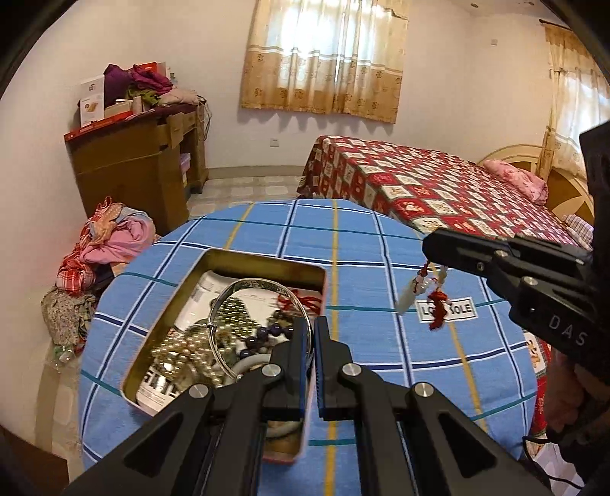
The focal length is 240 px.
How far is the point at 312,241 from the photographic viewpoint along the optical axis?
0.355 m

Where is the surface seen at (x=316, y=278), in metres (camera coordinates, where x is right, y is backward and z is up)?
(0.010, -0.265, -0.018)

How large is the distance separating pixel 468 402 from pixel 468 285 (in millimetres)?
182

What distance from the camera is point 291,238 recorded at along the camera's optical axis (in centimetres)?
35.5

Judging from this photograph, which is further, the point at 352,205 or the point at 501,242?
the point at 352,205

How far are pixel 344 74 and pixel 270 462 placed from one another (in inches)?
91.66

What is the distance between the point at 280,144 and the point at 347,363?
2.248m

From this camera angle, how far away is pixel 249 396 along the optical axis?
0.063 m

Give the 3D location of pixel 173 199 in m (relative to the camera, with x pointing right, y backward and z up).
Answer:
(-0.740, -1.110, 0.352)

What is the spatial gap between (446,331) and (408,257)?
0.446 ft

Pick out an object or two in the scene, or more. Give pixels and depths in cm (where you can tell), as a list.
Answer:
- open gold-lined tin (263, 263): 26.6 cm
- thin silver bangle (244, 305)
- red-tasselled white pendant (408, 297)

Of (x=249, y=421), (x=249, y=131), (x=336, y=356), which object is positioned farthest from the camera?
(x=249, y=131)

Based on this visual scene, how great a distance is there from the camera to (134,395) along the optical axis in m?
0.136

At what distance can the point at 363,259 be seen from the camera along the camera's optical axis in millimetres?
334

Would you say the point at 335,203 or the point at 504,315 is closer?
the point at 504,315

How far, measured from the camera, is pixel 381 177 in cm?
69.4

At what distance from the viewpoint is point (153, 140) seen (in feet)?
2.560

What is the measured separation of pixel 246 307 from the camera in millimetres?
253
